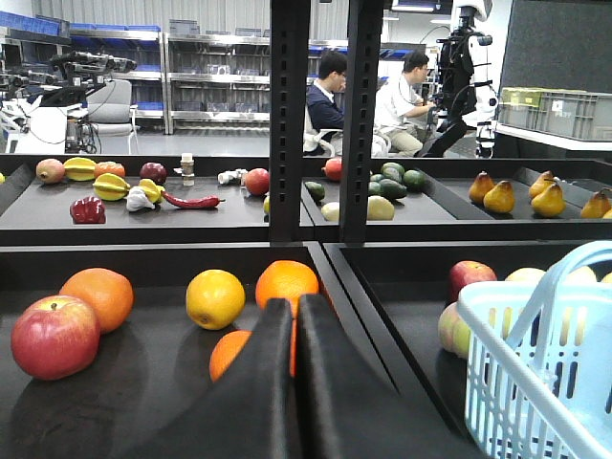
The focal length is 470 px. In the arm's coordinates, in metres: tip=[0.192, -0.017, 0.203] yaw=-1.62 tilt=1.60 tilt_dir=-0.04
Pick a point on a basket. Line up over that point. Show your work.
Basket: pixel (538, 392)
Going straight down, the gripper lands: below the image
Offset right in the image: about 0.183 m
Offset up in the image: about 0.166 m
Image right, in the arm's axes = (cos(yaw), sin(yaw)) = (cos(-1.62), sin(-1.62)) = (-0.049, -0.999)
Image up, in the arm's axes = (-sin(yaw), cos(yaw)) = (0.999, -0.049)
Move = offset right * image right + offset up * image up = 0.183 * (-0.049, -0.999) + 0.166 * (0.999, -0.049) = (0.157, -0.191) m
New position = tip + move = (0.192, -0.017) + (0.157, -0.191) = (0.349, -0.208) m
Distance to move = sqrt(0.157^2 + (-0.191)^2) = 0.247 m
Lined up before moving (within 0.02 m)? 0.247 >= 0.02, so no
